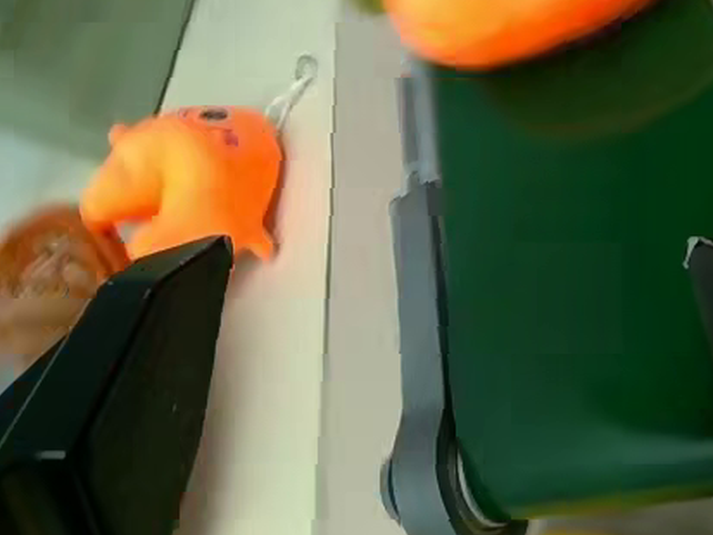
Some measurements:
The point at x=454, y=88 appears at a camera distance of 19cm.
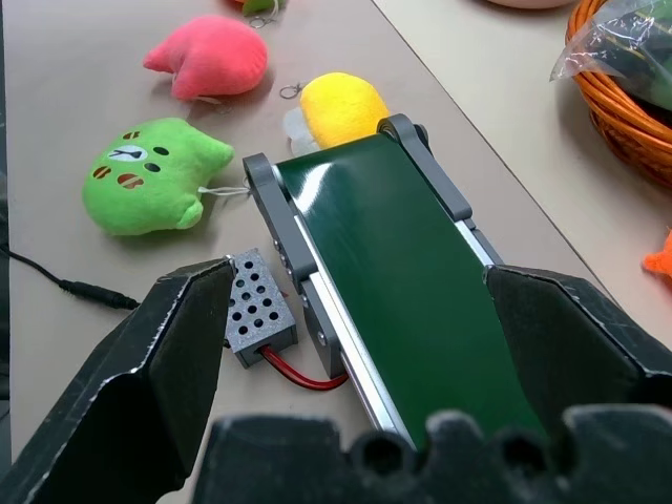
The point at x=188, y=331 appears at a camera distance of 7cm.
